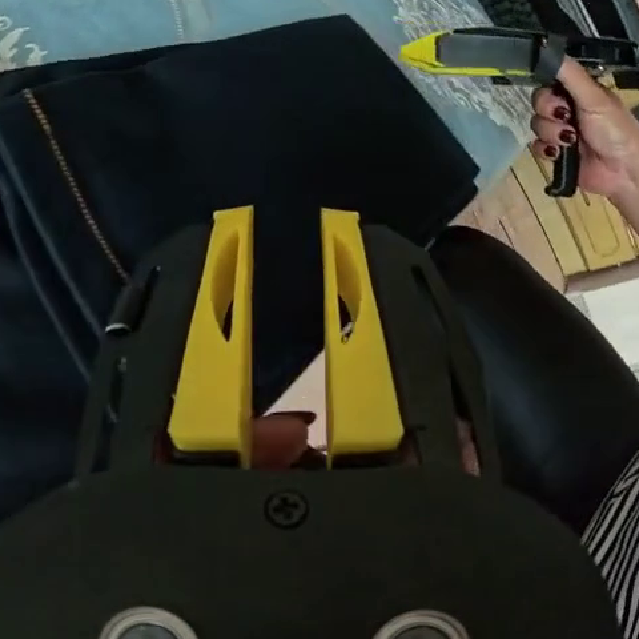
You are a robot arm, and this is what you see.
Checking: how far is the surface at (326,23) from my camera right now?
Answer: 363 mm
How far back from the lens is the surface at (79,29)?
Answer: 244 mm
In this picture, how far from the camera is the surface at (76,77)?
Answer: 212 mm
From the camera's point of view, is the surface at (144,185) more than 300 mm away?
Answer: No
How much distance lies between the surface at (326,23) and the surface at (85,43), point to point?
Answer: 290 mm
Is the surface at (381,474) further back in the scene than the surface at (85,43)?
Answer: No
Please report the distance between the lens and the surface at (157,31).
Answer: 290 mm
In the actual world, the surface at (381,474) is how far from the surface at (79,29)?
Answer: 433 mm
